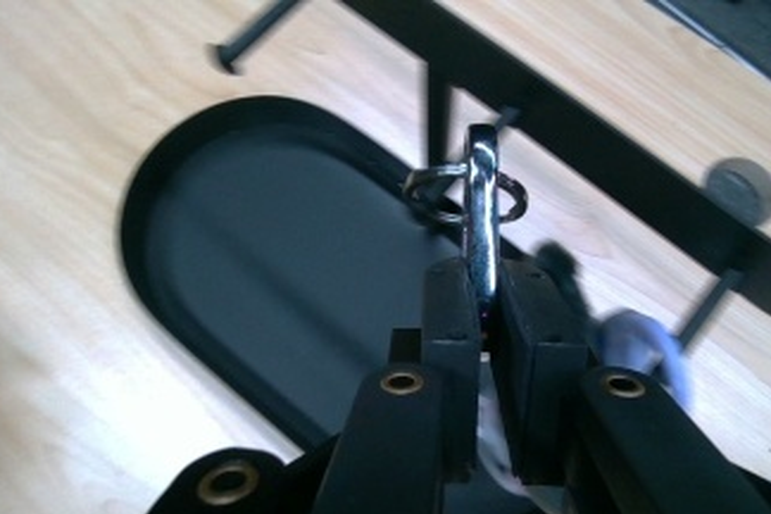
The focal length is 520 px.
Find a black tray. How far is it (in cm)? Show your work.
Pixel: (281, 251)
Edge pixels: (197, 354), (361, 135)
Apparent span = sqrt((361 - 197)^2 + (354 - 135)^2) = 274 px
Real span: about 16.0 cm
Distance = focal length * real span / apparent span = 520 * 16.0 / 274 = 30.4 cm
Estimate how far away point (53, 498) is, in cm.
27.4
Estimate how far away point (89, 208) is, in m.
0.313
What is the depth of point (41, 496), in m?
0.274
